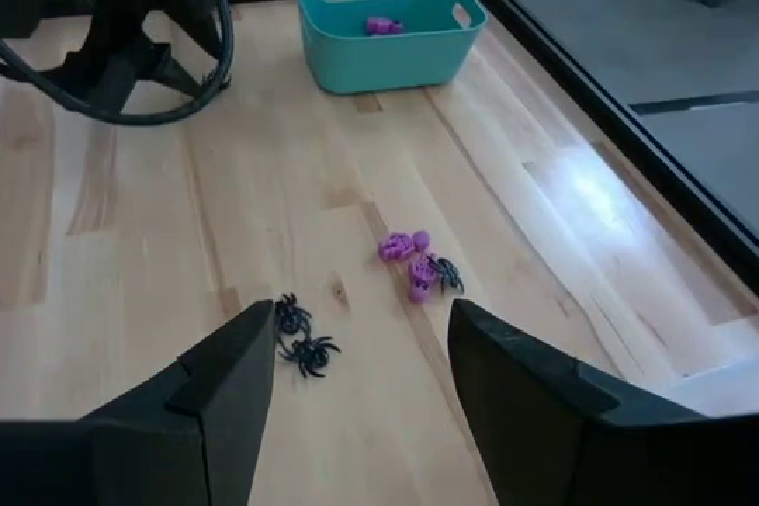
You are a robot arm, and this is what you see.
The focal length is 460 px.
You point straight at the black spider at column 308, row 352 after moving 2cm left and 9cm down.
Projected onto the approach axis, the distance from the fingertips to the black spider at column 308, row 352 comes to 13cm.
